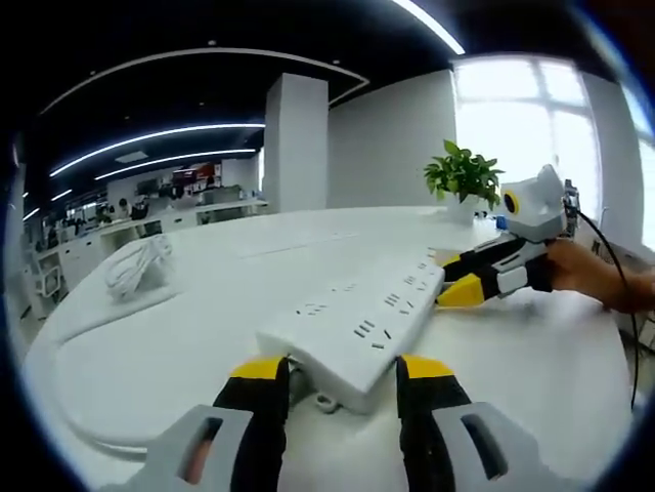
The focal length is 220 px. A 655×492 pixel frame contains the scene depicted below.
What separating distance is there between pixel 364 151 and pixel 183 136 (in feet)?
13.569

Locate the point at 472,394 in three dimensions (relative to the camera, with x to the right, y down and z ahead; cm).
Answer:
(8.8, 8.9, 10.0)

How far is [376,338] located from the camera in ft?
0.373

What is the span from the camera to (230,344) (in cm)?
15.3

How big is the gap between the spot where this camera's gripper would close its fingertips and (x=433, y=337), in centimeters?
9.4

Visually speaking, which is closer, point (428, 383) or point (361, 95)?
point (428, 383)

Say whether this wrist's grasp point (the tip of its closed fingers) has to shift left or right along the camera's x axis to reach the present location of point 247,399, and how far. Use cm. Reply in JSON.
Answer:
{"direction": "left", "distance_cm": 3.1}

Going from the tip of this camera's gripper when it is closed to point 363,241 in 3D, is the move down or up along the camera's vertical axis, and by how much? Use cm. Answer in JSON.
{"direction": "up", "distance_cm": 8.4}

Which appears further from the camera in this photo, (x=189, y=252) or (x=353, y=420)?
(x=189, y=252)

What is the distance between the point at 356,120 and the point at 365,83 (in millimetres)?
690

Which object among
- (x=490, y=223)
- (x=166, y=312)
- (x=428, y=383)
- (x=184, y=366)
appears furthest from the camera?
(x=490, y=223)

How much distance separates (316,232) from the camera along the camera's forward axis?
0.558 m

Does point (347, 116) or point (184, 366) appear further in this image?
point (347, 116)

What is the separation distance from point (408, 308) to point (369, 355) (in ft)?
0.182

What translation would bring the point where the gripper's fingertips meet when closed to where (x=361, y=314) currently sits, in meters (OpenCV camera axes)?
(0.018, -0.015, 0.008)

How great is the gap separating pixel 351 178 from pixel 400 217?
9.466 ft

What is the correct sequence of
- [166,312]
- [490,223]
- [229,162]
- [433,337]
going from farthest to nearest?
[229,162]
[490,223]
[166,312]
[433,337]

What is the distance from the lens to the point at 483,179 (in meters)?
0.707

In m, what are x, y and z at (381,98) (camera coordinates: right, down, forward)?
(0.666, -2.368, 2.581)

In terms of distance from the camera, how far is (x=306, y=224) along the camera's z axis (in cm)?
66.1

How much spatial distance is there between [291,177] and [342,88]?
188.2cm

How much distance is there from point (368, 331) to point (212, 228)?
2.460ft

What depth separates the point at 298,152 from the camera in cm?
257.7

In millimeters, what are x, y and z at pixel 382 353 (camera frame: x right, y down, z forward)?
(24, 51, 105)

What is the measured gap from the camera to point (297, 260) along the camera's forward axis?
0.350 meters

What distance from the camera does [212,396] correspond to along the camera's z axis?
0.102 metres

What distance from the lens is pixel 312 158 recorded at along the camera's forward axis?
271.1cm
